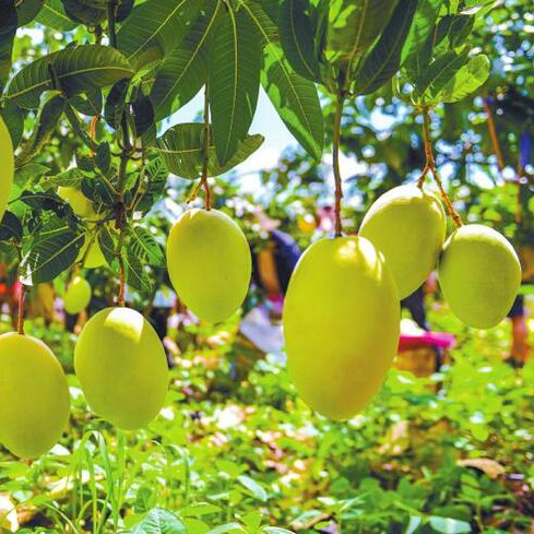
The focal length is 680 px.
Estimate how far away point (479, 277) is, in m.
0.51
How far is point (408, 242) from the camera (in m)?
0.49
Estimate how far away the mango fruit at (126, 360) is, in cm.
50.3
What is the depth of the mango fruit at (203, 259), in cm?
53.7
